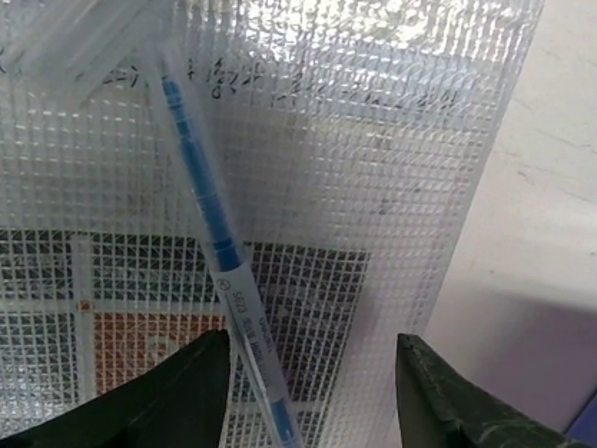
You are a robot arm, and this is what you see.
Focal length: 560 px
Relative to where the hand is now, is the blue pen at (x=163, y=66) left or right?
Left

How much reach is still needed along the approach axis to get level with the blue pen at (x=163, y=66) (centimeters)?
About 2.7cm

